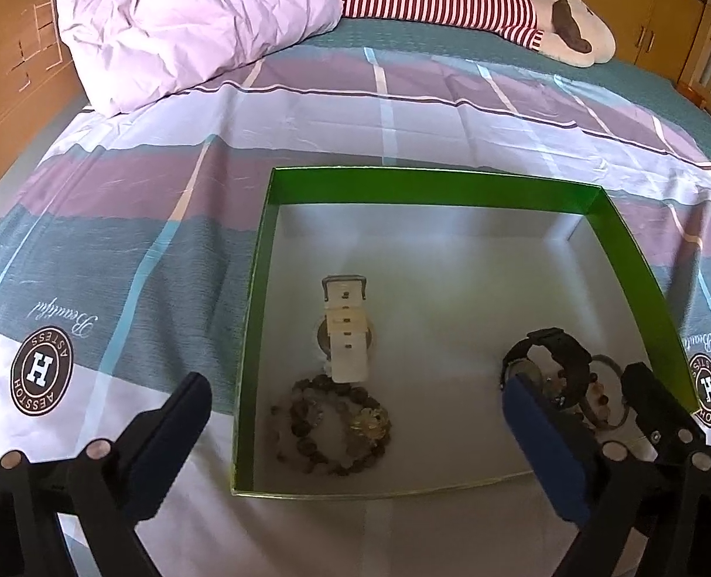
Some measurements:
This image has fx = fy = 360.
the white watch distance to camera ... 187 mm.
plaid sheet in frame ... YES.
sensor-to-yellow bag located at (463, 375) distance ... Not in the image.
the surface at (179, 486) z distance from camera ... 181 mm.
